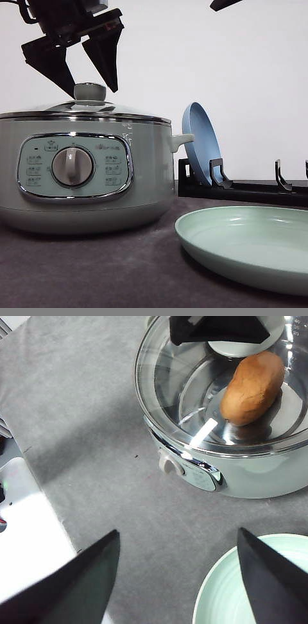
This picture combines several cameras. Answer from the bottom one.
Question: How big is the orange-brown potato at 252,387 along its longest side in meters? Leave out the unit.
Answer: 0.089

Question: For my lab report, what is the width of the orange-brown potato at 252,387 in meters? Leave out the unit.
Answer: 0.055

